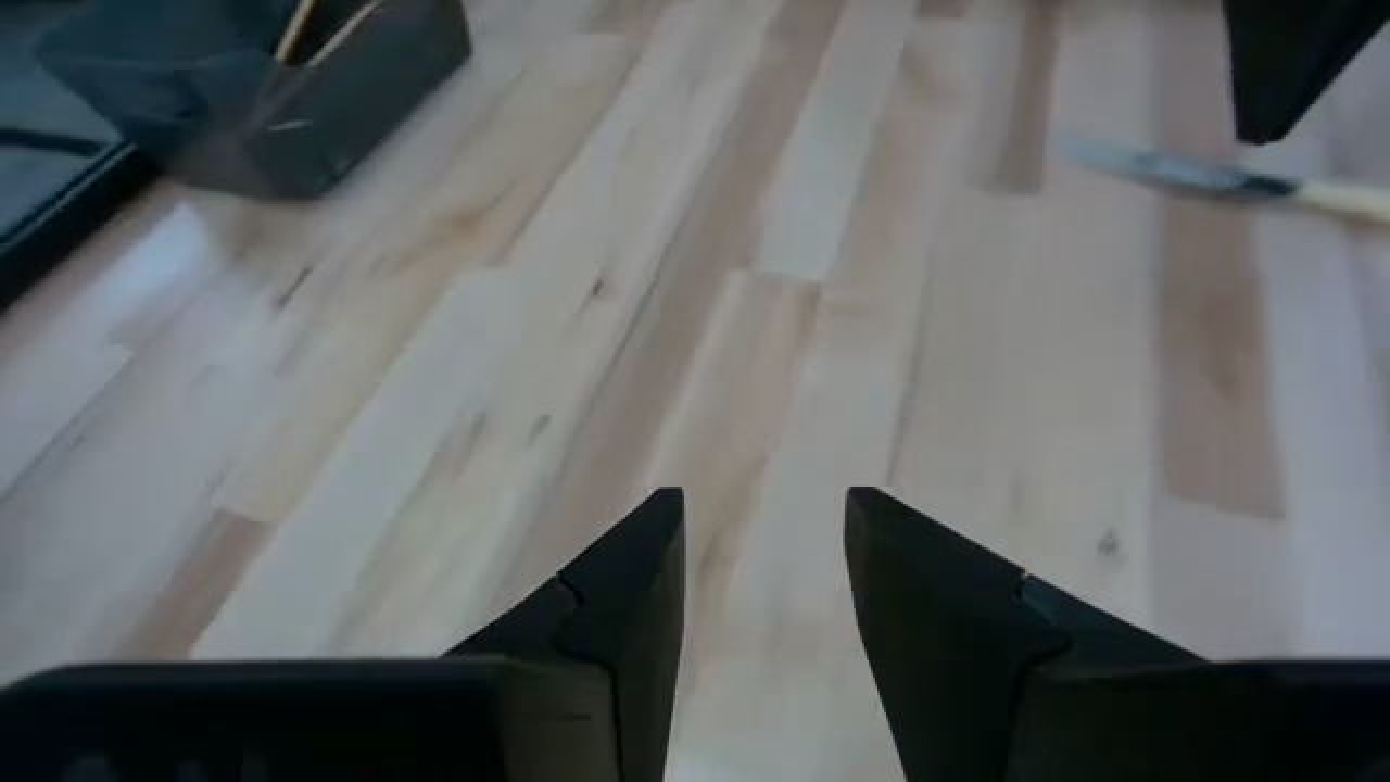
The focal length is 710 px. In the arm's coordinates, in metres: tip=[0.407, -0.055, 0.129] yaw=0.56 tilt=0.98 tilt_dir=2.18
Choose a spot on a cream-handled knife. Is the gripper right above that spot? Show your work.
Cream-handled knife: pixel (1232, 183)
Spot straight below the gripper: (767, 715)
Offset right in the picture ≈ 0.230 m
Offset up in the picture ≈ 0.226 m
Picture right, in the arm's axes = (cos(yaw), sin(yaw)) = (cos(0.56), sin(0.56)) = (0.847, 0.531)
Picture up, in the arm's axes = (-sin(yaw), cos(yaw)) = (-0.531, 0.847)
Move = offset right · picture right + offset up · picture up = 0.230 · (0.847, 0.531) + 0.226 · (-0.531, 0.847) = (0.075, 0.314) m
Target = tip + move = (0.407, -0.055) + (0.075, 0.314) = (0.482, 0.259) m
Length of the move = √(0.075² + 0.314²) = 0.323 m
Lined up (within 0.02 m)? 0.323 ≥ 0.02, so no
